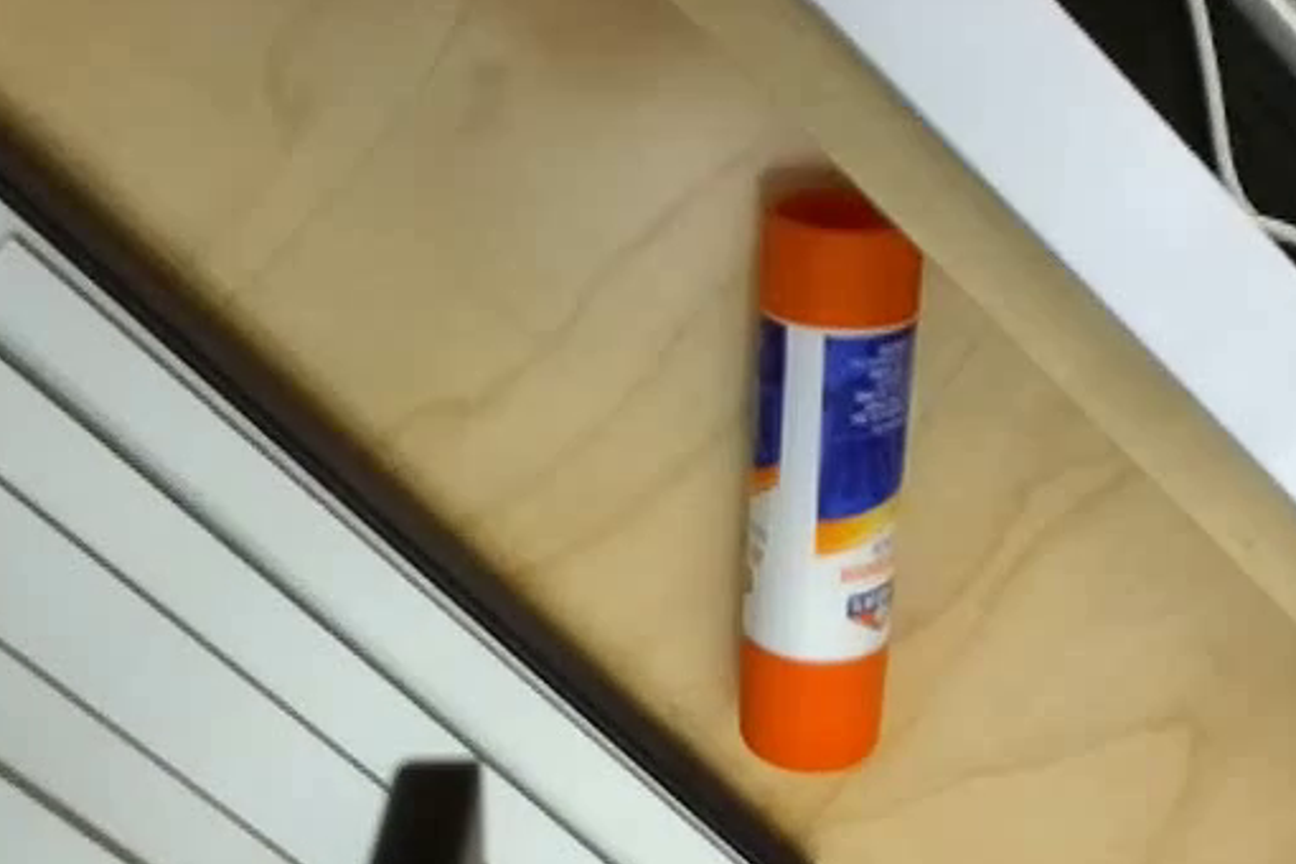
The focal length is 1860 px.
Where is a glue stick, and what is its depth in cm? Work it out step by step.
Location: (837, 268)
Edge pixels: (751, 475), (900, 482)
Apparent size = sqrt((900 - 751)**2 + (482 - 475)**2) = 149 px
Actual size ~ 2.6 cm
Depth = focal length * actual size / apparent size = 1860 * 2.6 / 149 = 32.5 cm
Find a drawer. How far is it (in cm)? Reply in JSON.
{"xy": [430, 72], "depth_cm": 30.5}
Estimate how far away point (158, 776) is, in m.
0.345
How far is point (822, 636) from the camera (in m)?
0.333
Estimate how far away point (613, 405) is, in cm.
33.3
